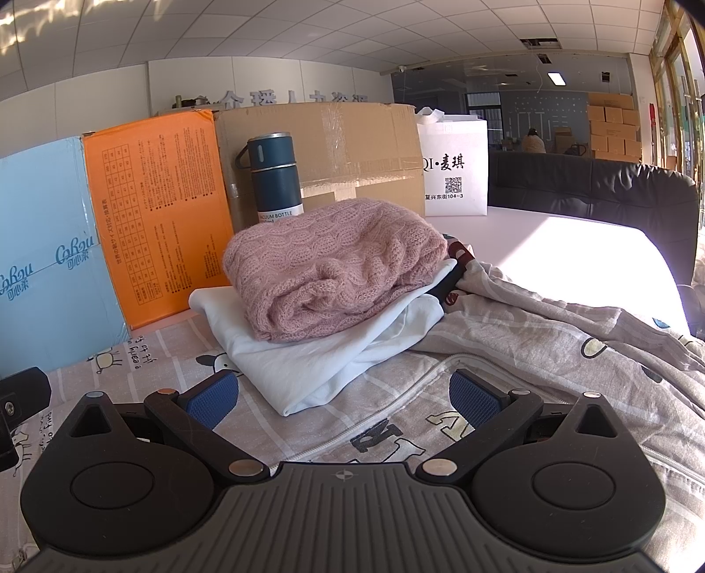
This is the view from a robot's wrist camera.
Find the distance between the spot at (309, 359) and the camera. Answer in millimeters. 245 mm
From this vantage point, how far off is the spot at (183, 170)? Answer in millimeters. 404 mm
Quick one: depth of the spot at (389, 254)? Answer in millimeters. 281 mm
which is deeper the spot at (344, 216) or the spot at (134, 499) the spot at (344, 216)
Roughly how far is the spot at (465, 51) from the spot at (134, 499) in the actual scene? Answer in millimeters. 5753 mm
